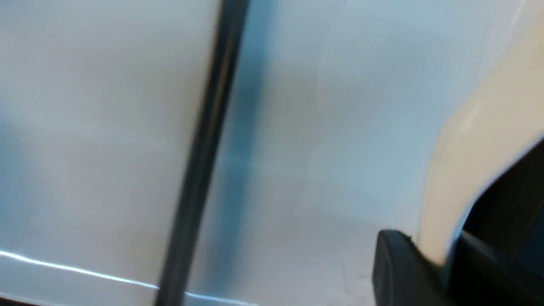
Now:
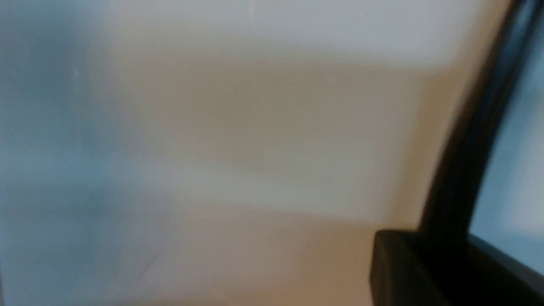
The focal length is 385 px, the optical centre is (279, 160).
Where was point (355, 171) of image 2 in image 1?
[161, 166]
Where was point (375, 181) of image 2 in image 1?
[173, 172]
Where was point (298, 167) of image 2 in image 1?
[127, 162]
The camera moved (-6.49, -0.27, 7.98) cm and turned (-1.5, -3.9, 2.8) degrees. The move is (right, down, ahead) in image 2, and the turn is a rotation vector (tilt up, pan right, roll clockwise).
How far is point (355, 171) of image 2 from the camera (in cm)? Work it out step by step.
In image 1: (161, 166)
Lens distortion: small
Without the rotation = (161, 166) rotated by (1.5, 3.9, -2.8) degrees = (189, 161)
Disparity in x = 189 - 355 = -166 px
Pixels from centre = 189 - 279 = -90 px
Depth = (focal length · move right - pixels from centre · move ahead) / disparity = (385 · (-6.49) - (-90) · 7.98) / (-166) = (-2498.65 - (-718.2)) / (-166) = -1780.45 / (-166) = 10.7 cm
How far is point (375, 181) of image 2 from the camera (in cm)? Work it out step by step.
In image 1: (173, 172)
Lens distortion: small
Without the rotation = (173, 172) rotated by (1.5, 3.9, -2.8) degrees = (201, 166)
Disparity in x = 201 - 375 = -174 px
Pixels from centre = 201 - 279 = -78 px
Depth = (focal length · move right - pixels from centre · move ahead) / disparity = (385 · (-6.49) - (-78) · 7.98) / (-174) = (-2498.65 - (-622.44)) / (-174) = -1876.21 / (-174) = 10.8 cm
